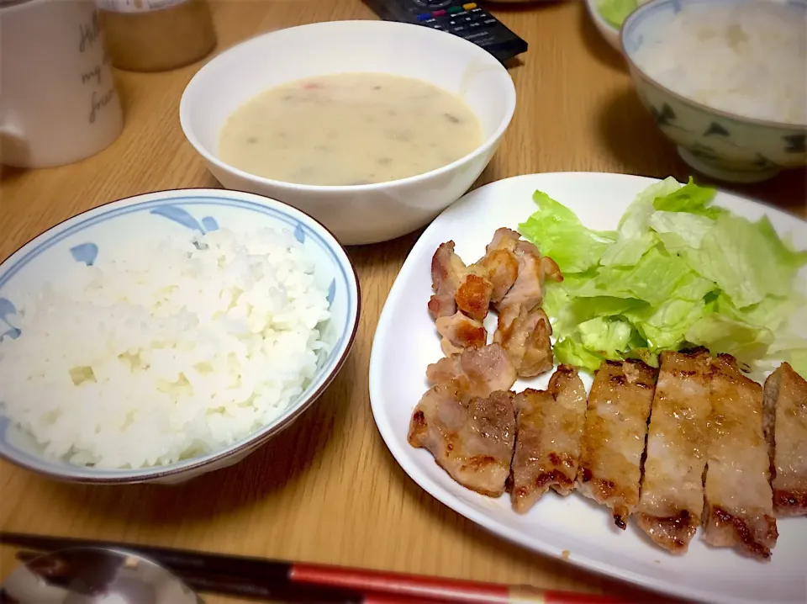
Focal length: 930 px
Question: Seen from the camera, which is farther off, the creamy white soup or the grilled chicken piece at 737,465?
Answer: the creamy white soup

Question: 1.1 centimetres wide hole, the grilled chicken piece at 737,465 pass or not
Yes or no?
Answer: no

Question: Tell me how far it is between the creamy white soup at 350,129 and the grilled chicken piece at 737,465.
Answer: 23 centimetres

